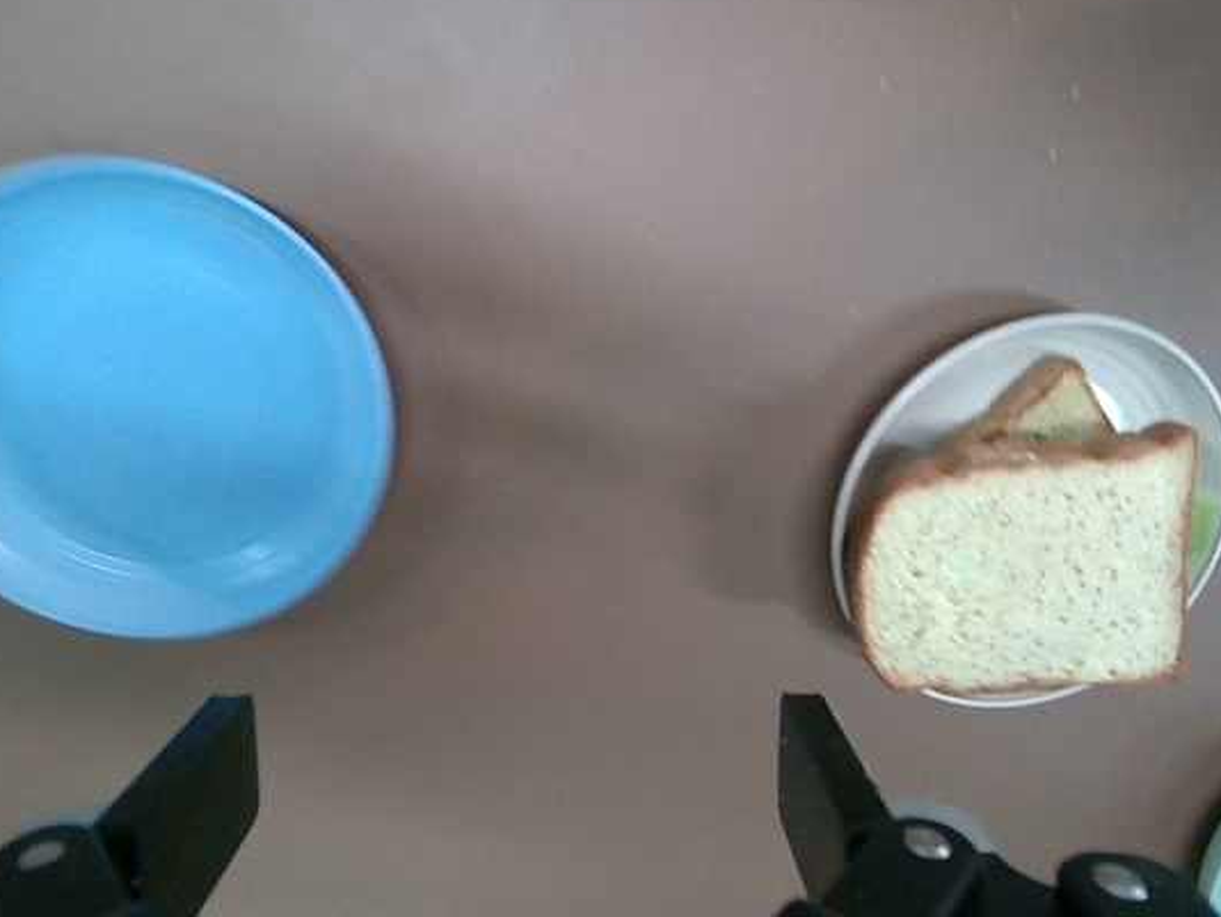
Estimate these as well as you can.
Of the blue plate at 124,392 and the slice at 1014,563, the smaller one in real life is the slice.
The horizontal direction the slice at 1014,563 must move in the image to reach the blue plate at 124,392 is left.
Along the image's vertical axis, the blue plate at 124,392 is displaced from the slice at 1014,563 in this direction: up.
